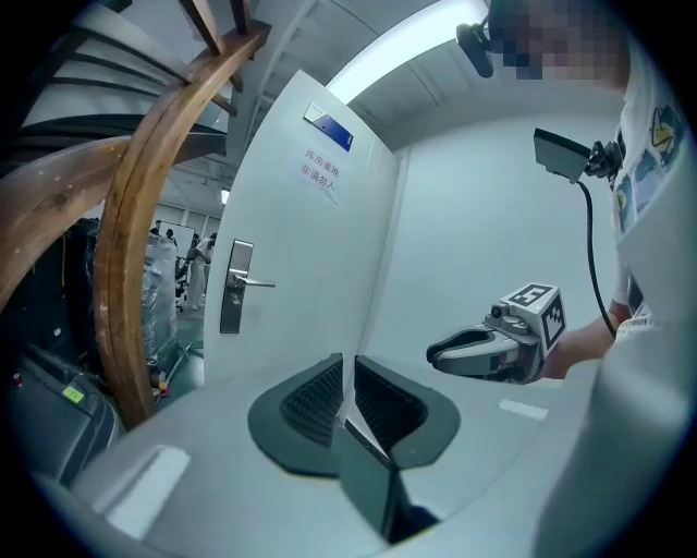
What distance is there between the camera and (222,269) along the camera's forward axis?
0.469 m

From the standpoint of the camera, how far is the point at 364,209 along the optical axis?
0.869 meters

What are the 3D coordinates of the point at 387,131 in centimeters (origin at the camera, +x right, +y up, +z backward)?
(36.0, 132.8, -118.8)

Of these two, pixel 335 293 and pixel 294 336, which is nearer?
pixel 294 336

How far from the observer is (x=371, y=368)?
0.281 feet

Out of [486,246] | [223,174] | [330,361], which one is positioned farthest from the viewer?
[223,174]

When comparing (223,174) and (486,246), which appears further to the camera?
(223,174)

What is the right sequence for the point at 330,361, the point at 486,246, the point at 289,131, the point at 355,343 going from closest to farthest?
1. the point at 330,361
2. the point at 289,131
3. the point at 486,246
4. the point at 355,343

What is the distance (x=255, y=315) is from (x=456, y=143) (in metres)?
1.433

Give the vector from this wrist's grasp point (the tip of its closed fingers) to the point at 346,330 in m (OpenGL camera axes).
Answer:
(-0.013, -0.263, -0.820)

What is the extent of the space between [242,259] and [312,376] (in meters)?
0.557

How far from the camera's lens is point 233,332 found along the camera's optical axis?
20.26 inches

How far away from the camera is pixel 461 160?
28.44 inches

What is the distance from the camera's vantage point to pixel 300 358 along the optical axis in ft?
2.408

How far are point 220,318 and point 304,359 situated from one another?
44.2cm

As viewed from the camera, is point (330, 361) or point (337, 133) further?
point (337, 133)

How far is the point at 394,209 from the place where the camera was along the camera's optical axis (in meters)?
1.024

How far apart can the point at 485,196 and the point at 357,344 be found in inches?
44.31

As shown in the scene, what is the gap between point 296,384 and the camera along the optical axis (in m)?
0.068

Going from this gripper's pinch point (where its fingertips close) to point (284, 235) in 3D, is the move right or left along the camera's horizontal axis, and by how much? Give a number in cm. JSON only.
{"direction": "left", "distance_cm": 25.1}

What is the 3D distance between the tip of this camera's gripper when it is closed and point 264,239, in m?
0.571

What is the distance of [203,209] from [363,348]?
4553 millimetres

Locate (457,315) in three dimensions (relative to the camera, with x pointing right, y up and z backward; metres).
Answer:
(0.517, -0.183, -0.676)

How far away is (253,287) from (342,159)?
71.4 centimetres

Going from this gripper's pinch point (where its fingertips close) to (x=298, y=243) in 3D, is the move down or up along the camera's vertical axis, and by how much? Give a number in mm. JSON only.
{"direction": "up", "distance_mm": 189}

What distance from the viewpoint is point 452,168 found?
0.762m

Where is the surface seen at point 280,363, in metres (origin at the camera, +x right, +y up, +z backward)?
(-0.306, -0.396, -0.666)
